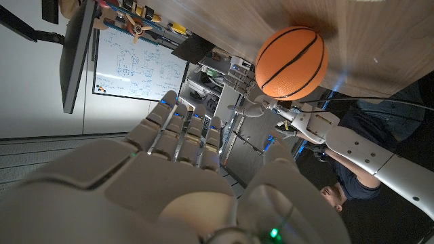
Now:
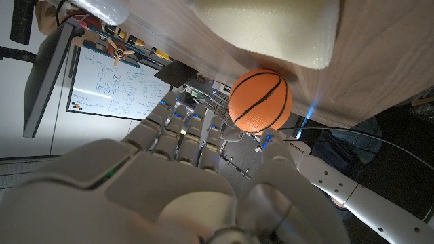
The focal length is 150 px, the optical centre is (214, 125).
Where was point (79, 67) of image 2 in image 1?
[99, 50]
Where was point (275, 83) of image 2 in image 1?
[311, 40]
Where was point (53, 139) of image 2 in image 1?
[84, 120]
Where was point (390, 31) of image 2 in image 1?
out of view
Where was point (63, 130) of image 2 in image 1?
[92, 111]
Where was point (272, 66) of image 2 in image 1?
[308, 20]
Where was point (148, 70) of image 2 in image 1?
[164, 49]
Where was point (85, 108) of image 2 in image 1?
[108, 91]
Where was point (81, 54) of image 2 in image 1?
[100, 37]
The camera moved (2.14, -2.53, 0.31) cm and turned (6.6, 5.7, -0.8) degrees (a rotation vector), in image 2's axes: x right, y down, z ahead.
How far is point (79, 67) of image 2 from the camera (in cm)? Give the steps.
Match in image 1: (99, 50)
Lens distortion: small, but non-square pixels can throw off triangulation
Depth: about 163.9 cm
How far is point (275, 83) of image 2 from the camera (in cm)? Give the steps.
Match in image 1: (311, 40)
Lens distortion: small, but non-square pixels can throw off triangulation
Depth: about 24.6 cm
